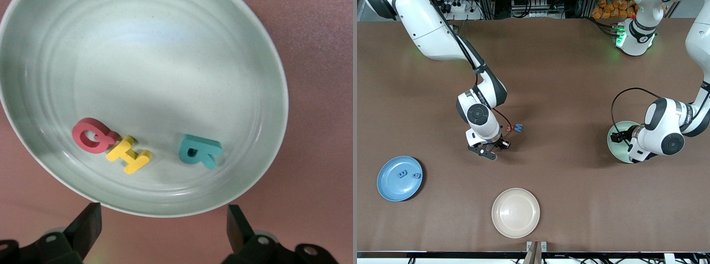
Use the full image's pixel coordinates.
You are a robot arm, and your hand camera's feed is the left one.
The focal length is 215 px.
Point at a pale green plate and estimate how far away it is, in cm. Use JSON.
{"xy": [243, 66], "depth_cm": 14.0}
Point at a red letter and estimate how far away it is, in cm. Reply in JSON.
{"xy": [91, 137], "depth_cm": 18.9}
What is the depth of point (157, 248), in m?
0.295
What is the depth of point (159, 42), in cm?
14.0
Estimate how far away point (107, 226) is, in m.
0.277
